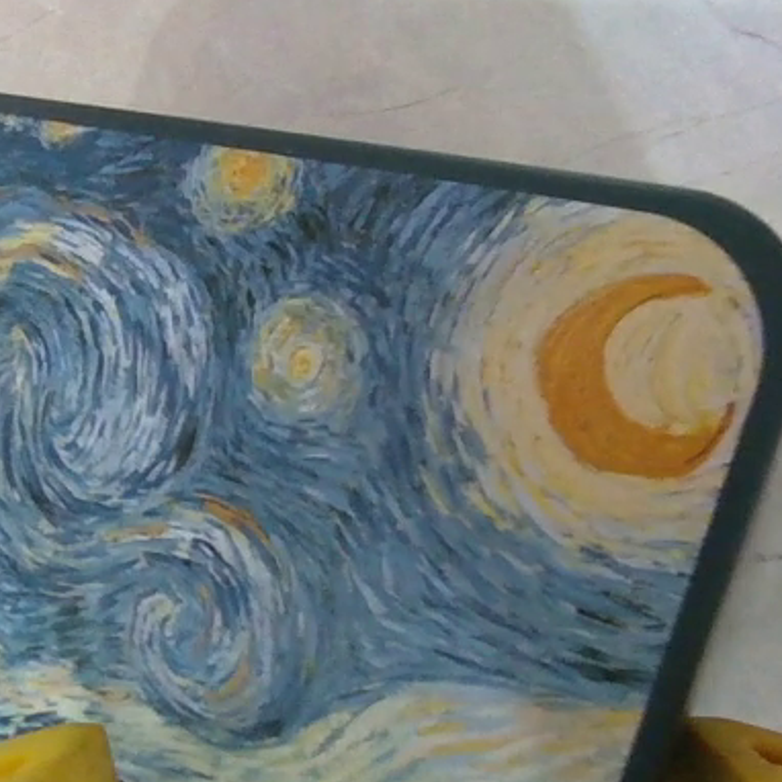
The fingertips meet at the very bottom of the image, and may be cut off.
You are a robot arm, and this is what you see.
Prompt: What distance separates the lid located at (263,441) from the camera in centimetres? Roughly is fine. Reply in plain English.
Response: In camera coordinates, the lid located at (263,441) has a depth of 10 cm.

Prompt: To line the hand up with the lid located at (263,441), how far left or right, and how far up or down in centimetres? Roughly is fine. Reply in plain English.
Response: Getting the TCP in line with the lid located at (263,441) takes 1 cm to the left and 3 cm up.

